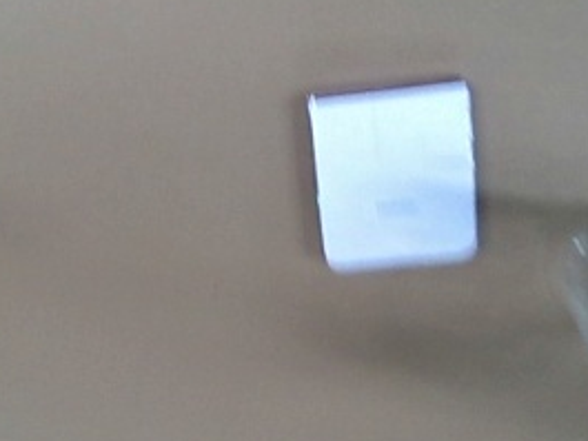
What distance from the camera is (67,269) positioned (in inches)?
17.91

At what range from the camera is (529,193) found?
17.15 inches

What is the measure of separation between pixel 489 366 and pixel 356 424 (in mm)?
77

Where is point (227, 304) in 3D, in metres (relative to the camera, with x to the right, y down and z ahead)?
(-0.036, 0.045, 0.458)

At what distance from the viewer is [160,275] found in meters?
0.454

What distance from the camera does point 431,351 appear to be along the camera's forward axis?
1.513 ft

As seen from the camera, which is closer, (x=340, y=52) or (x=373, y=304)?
(x=340, y=52)

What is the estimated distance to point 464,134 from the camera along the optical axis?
423mm

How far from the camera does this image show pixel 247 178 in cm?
43.8

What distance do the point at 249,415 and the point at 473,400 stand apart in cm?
12.0

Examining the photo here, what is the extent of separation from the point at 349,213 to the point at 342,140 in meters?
0.037

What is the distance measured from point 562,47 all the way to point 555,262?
0.106m

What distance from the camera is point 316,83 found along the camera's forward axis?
424mm

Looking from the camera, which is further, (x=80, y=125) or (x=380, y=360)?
(x=380, y=360)

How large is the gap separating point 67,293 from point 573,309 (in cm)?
26.4

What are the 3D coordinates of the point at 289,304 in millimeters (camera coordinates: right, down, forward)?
(-3, 45, 457)

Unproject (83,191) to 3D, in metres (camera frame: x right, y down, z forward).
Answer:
(-0.111, -0.015, 0.442)

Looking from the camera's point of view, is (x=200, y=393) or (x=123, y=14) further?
(x=200, y=393)

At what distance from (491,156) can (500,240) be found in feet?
0.143

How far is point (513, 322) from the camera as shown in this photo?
0.455 meters

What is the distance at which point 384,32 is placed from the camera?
16.38 inches
